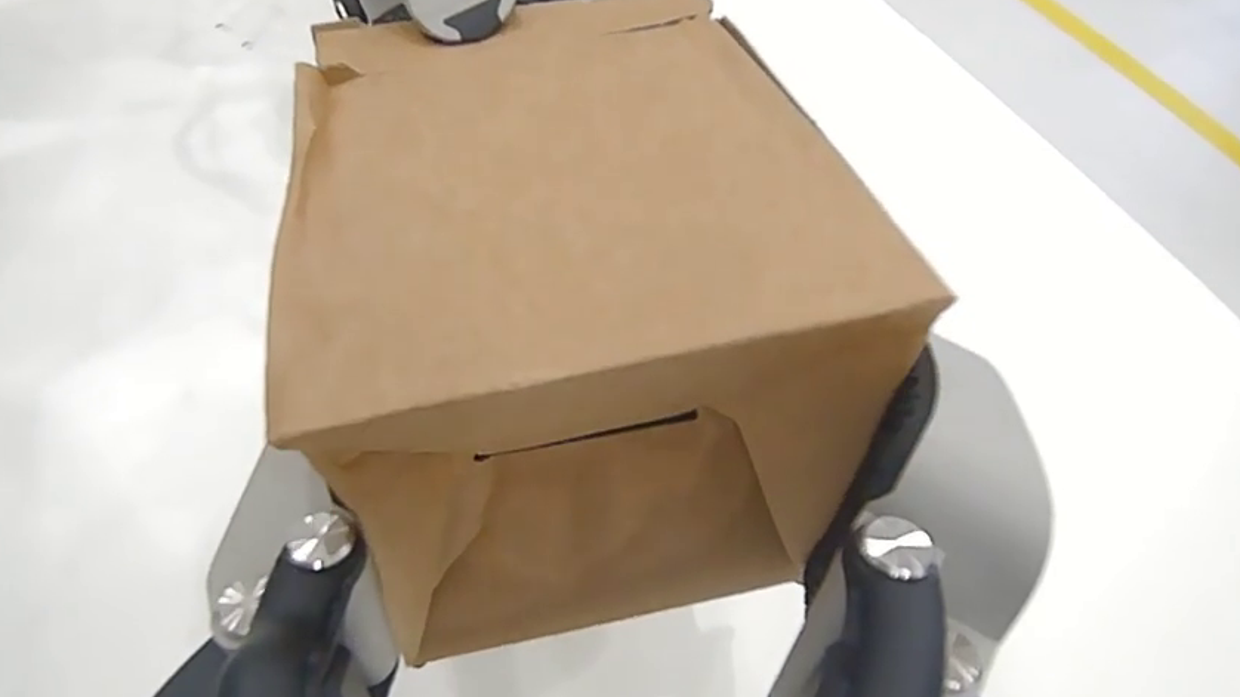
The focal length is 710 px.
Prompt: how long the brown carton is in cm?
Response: 11.4

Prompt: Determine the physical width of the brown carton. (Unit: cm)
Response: 7.9

